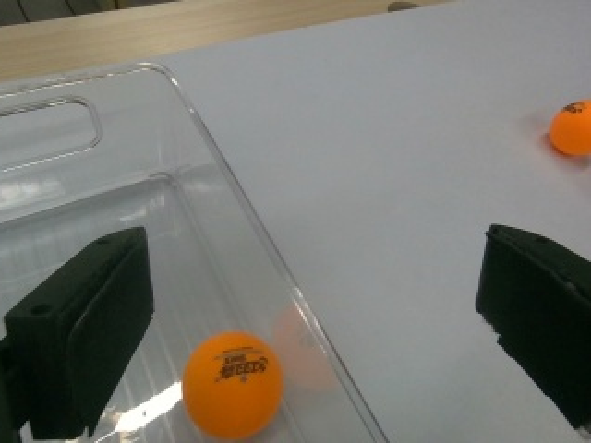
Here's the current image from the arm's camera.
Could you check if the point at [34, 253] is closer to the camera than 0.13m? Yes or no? No.
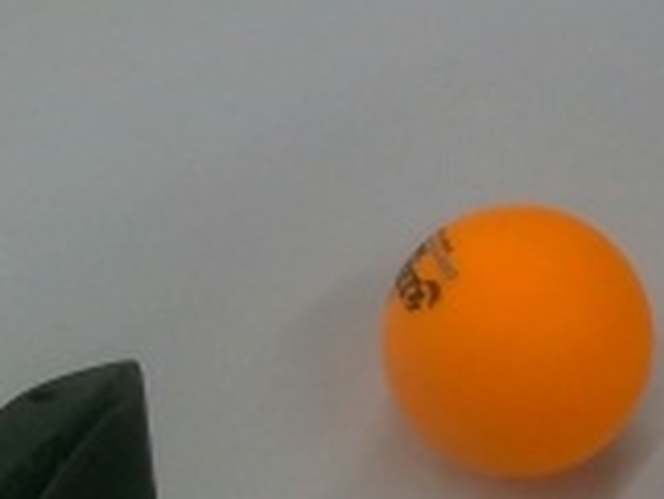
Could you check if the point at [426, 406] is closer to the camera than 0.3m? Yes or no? Yes.
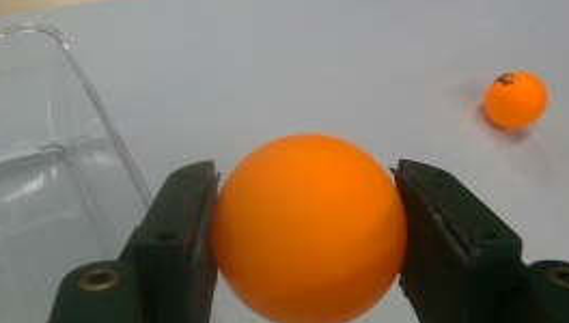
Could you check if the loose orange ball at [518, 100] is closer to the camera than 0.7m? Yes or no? Yes.
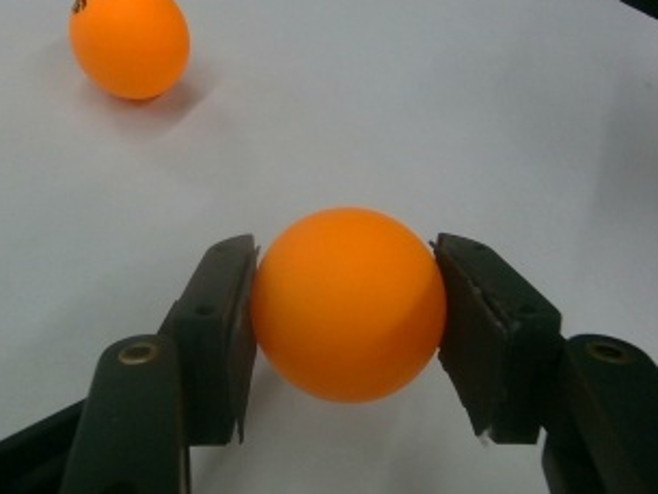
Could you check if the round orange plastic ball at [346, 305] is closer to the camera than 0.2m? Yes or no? Yes.
